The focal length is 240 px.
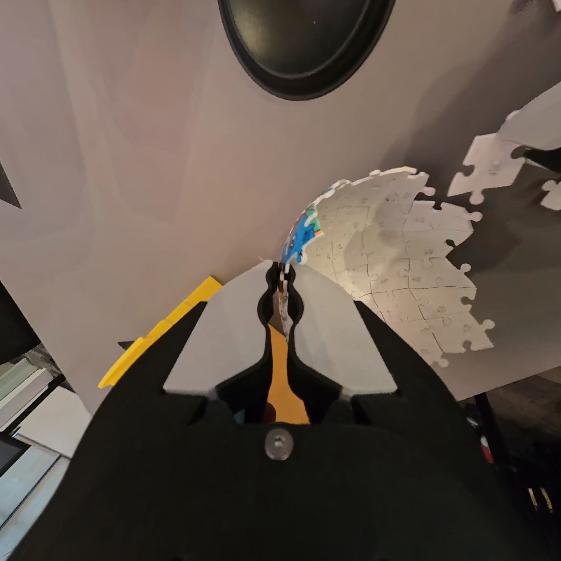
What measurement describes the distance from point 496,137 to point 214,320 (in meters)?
0.15

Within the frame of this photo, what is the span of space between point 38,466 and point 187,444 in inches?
212.18

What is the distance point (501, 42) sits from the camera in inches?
4.31

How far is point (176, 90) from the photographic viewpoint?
0.531 ft

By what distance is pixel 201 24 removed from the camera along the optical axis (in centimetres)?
13.7

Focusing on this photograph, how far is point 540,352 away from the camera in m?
0.20

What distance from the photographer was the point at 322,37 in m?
0.12

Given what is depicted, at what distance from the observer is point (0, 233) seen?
0.34 m

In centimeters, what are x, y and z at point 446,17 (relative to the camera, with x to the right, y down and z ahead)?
(7.7, -12.3, 11.0)

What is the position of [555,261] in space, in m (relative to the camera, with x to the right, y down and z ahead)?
(0.184, -0.013, 0.157)

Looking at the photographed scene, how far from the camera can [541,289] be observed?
0.562 feet

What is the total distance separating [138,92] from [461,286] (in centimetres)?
26.3

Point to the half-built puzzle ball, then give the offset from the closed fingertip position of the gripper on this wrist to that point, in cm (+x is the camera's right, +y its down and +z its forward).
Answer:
(394, 258), offset (8.6, -0.6, 3.4)

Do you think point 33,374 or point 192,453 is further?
point 33,374

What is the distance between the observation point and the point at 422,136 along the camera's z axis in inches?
5.46

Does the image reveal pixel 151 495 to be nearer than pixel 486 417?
Yes

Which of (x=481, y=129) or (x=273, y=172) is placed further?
(x=273, y=172)

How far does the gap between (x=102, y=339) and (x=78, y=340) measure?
0.10 m
